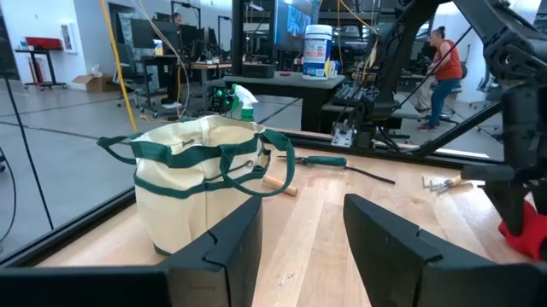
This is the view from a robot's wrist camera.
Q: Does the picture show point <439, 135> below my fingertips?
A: No.
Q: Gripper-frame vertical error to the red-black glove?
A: Down by 0.186 m.
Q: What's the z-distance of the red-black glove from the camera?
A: 0.376 m.
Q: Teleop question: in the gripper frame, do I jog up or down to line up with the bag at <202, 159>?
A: Down.
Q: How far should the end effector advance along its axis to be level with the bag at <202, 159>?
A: 0.205 m.
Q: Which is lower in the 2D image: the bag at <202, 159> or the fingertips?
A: The fingertips.
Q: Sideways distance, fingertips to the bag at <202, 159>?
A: Left by 0.097 m.
